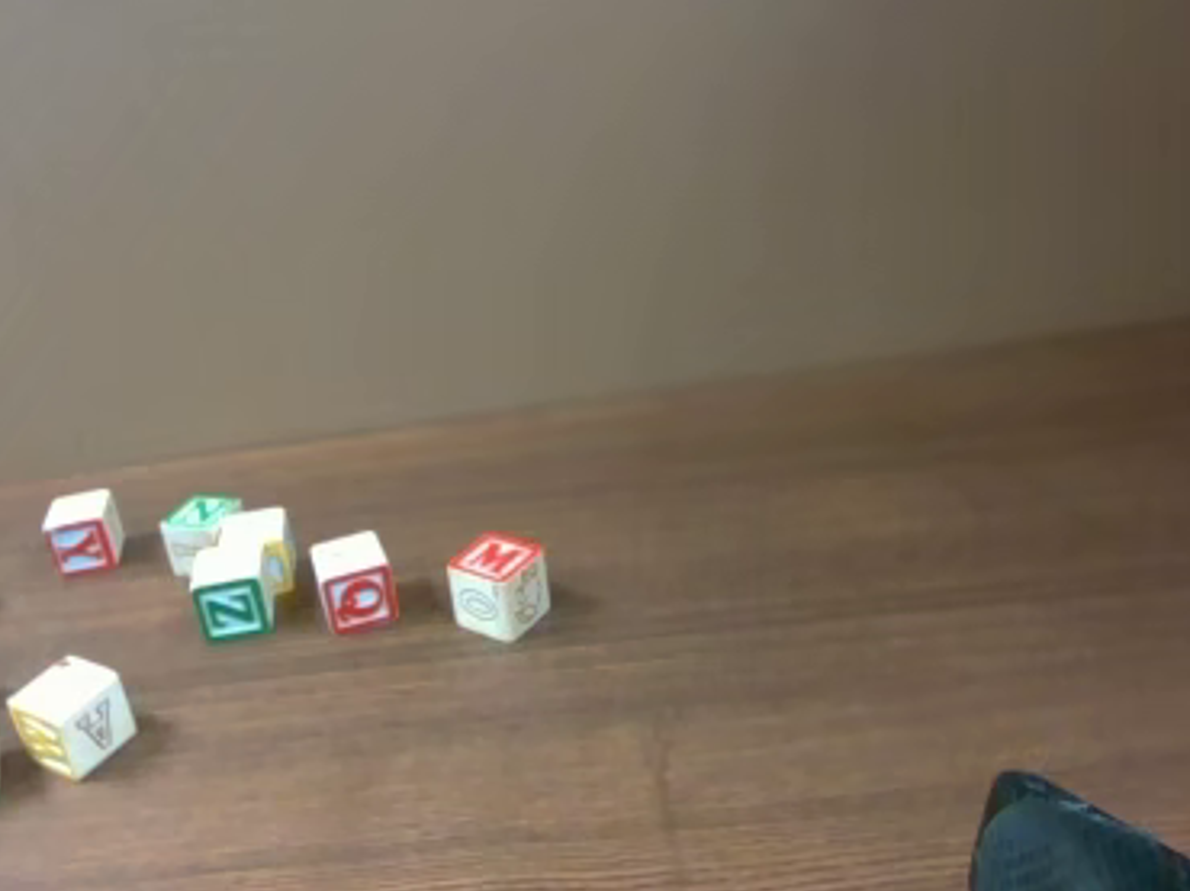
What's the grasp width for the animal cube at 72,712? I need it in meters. around 0.042 m
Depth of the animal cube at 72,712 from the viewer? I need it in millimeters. around 381 mm
